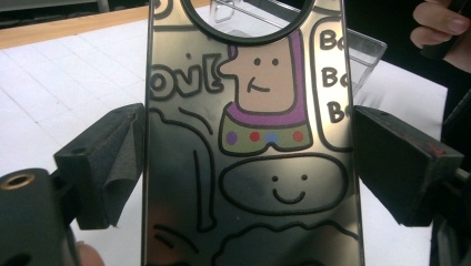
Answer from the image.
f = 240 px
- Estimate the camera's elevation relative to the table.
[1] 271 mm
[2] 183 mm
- [2]
